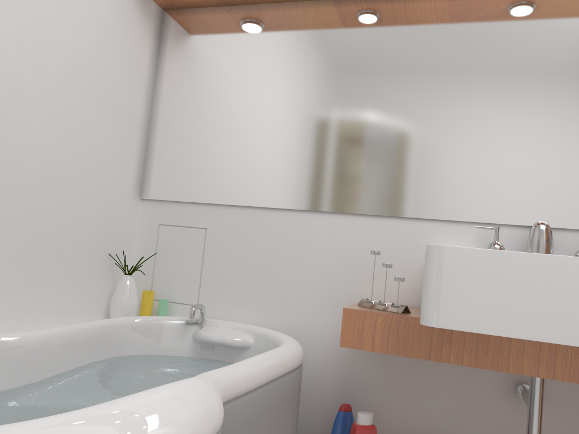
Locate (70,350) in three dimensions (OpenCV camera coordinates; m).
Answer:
(-0.67, 0.41, 1.55)

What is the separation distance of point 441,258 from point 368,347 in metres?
0.40

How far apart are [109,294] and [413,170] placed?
1.34 m

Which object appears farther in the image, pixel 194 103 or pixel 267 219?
pixel 194 103

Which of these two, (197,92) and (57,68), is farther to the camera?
(197,92)

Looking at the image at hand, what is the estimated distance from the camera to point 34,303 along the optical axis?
1.73 m

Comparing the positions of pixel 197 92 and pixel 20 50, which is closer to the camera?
pixel 20 50

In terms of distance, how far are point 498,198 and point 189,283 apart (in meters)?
1.28

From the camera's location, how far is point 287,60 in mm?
2112

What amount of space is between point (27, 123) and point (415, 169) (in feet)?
4.48

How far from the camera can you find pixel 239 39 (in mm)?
2191

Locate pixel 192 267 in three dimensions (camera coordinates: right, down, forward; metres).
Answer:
(-0.42, 0.22, 2.16)

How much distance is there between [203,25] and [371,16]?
29.6 inches

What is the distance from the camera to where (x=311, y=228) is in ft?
6.61

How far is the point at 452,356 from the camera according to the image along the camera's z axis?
147 centimetres

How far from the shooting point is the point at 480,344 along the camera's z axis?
145cm

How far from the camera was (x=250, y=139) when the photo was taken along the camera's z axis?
83.7 inches

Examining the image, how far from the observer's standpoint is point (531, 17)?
1834 millimetres

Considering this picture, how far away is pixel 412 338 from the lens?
1.51 meters

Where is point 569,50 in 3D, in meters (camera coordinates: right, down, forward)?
(1.00, -0.59, 1.78)

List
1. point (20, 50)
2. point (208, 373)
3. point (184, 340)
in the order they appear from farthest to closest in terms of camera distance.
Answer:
point (184, 340) > point (20, 50) > point (208, 373)

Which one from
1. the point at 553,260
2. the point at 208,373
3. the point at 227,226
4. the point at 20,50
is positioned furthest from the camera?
the point at 227,226

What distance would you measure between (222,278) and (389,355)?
74cm
